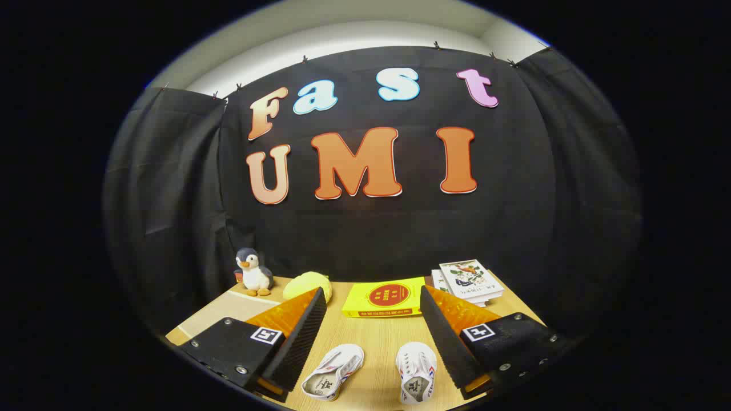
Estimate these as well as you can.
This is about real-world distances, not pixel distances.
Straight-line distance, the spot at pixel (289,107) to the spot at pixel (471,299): 1142 mm.
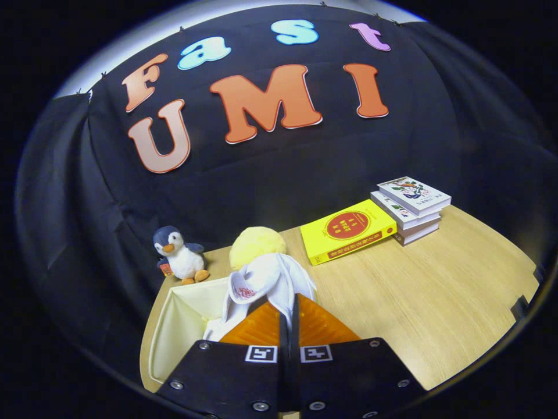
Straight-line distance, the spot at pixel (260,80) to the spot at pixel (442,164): 929 mm.
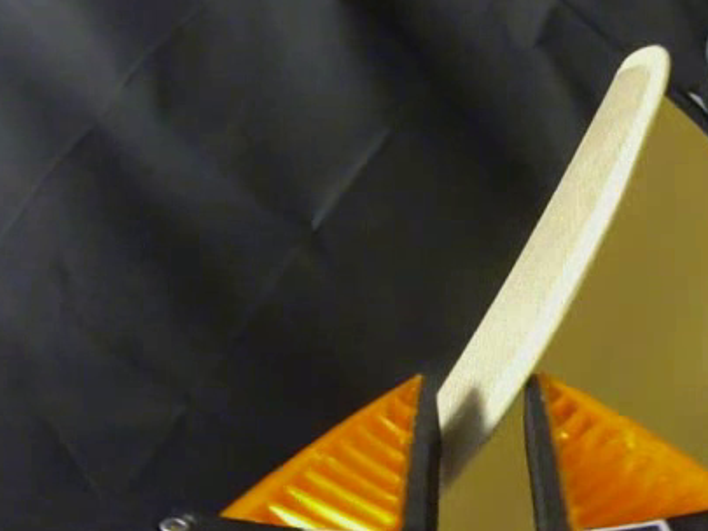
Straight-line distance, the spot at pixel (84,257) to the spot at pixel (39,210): 108 mm.
